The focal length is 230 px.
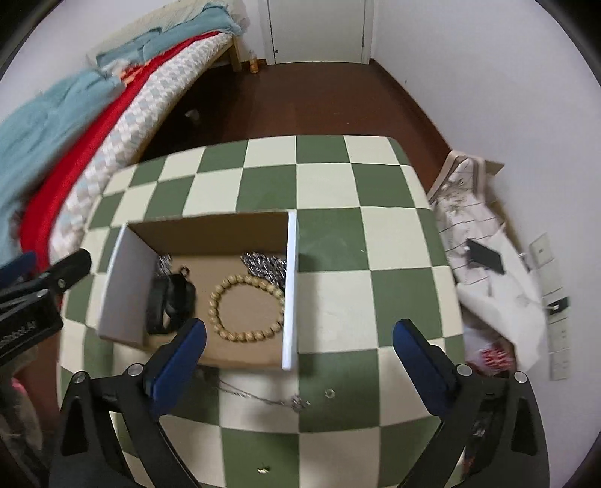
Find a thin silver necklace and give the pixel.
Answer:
(263, 398)

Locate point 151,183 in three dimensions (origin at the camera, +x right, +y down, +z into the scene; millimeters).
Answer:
(-246, -120, 317)

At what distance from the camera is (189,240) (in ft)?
0.73

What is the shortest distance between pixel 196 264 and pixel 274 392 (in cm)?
16.2

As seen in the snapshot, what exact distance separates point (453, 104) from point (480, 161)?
1.771 feet

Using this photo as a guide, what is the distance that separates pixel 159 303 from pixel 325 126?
116.8 centimetres

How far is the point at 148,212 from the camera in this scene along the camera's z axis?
29.0 centimetres

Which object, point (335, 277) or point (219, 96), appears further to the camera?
point (219, 96)

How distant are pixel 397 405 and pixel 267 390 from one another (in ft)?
0.42

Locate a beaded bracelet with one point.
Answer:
(246, 306)

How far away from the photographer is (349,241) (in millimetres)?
253

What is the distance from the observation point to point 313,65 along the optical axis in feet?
5.08

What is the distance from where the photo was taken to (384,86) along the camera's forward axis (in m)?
1.33

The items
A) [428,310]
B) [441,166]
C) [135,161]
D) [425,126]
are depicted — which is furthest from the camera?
[425,126]

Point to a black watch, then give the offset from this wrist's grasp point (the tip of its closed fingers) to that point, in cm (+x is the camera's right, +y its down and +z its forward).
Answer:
(171, 300), offset (-12.0, 0.6, 6.1)

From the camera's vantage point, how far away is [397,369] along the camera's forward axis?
0.19 m

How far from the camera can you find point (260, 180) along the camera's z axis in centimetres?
29.9

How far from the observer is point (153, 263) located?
242mm

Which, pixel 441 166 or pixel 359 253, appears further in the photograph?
pixel 441 166

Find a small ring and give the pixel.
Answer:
(331, 393)

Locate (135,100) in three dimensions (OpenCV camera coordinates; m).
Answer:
(-0.536, -0.507, 0.487)
